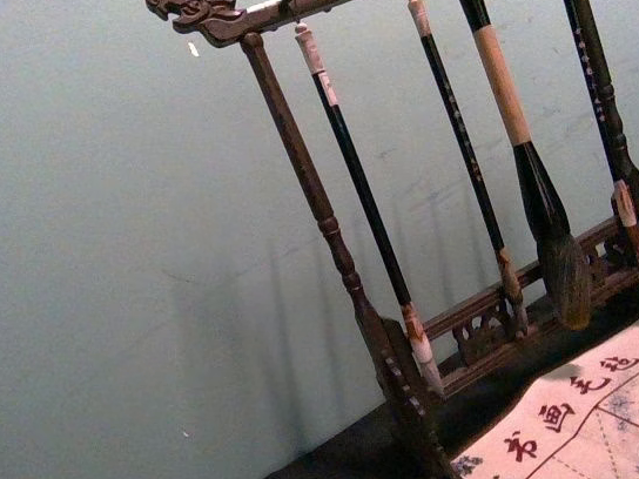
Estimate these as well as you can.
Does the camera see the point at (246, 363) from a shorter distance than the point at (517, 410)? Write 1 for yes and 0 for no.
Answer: 0
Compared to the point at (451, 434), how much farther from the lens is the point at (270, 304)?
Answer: The depth gap between the point at (451, 434) and the farther point at (270, 304) is 100 mm.
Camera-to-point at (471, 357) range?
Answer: The point at (471, 357) sits 289 mm from the camera.
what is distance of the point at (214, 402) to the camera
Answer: The distance between the lens and the point at (214, 402) is 368 mm.
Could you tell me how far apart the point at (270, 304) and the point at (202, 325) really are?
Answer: From the point at (270, 304) to the point at (202, 325) it is 56 mm.
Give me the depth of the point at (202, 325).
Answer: The range from the camera to the point at (202, 325) is 363 mm.
